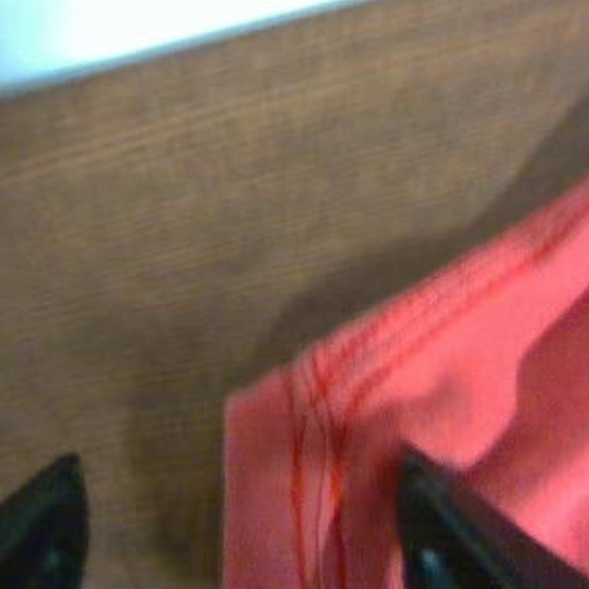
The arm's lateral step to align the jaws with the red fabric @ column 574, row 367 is 5.8cm right.
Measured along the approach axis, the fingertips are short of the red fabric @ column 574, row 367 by 0.8cm.
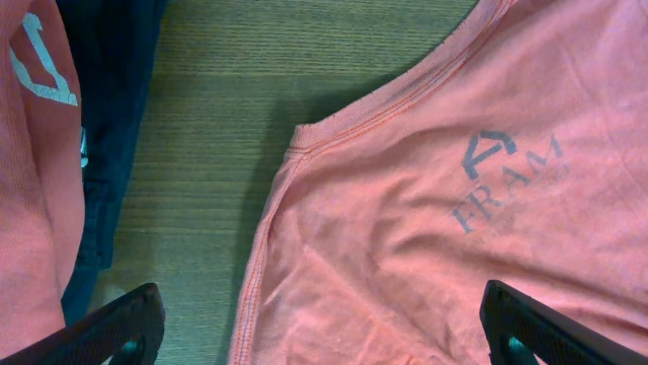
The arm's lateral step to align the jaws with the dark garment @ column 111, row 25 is 11.2cm left.
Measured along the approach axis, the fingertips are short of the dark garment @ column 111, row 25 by 11.9cm.
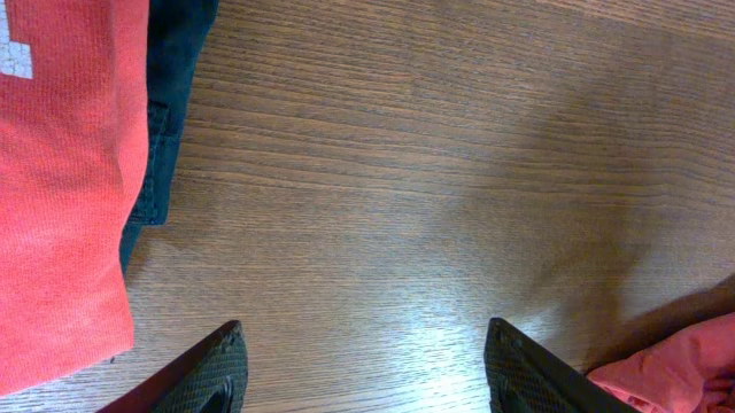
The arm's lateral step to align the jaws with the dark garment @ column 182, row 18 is 6.7cm left.
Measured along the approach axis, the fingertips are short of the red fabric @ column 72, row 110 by 2.0cm.
